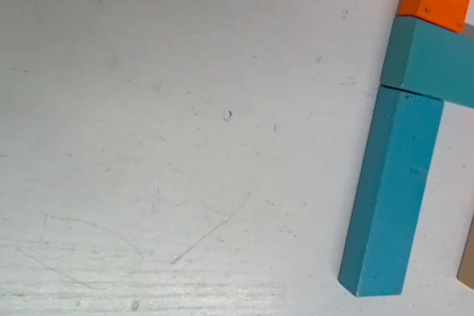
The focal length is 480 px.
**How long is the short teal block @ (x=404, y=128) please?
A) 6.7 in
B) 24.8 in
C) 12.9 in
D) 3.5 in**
D

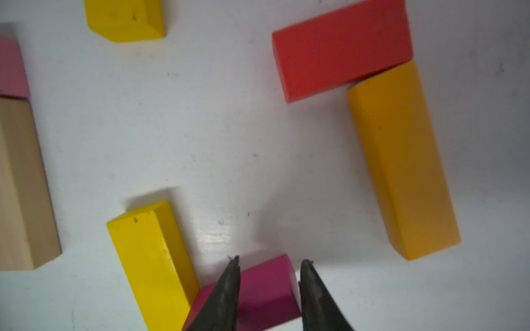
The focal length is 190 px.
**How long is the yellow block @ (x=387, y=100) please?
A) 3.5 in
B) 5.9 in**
A

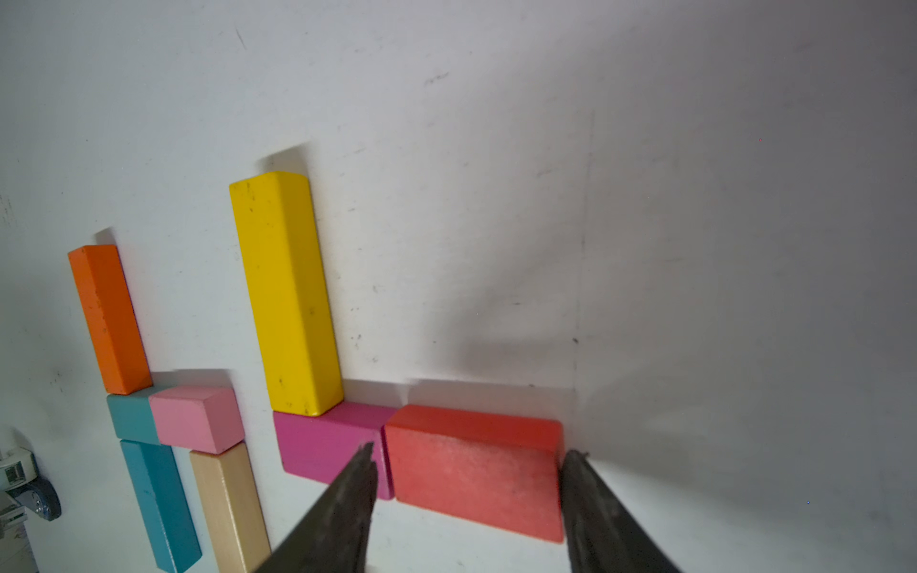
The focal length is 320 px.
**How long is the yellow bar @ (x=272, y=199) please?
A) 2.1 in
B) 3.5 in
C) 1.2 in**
B

